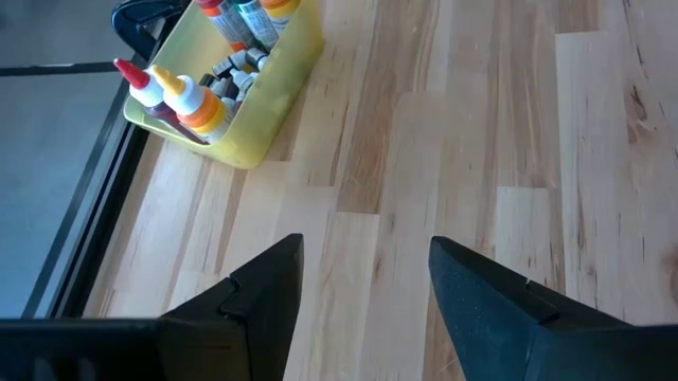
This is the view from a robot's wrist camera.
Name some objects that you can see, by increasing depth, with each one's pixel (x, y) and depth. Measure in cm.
1. small paint bottle: [196, 106], 26.5 cm
2. glue bottle with red cap: [144, 88], 26.8 cm
3. small paint bottle: [244, 80], 34.3 cm
4. small paint bottle: [229, 103], 34.6 cm
5. small paint bottle: [254, 57], 35.7 cm
6. yellow plastic bin: [195, 44], 35.8 cm
7. small paint bottle: [237, 60], 36.8 cm

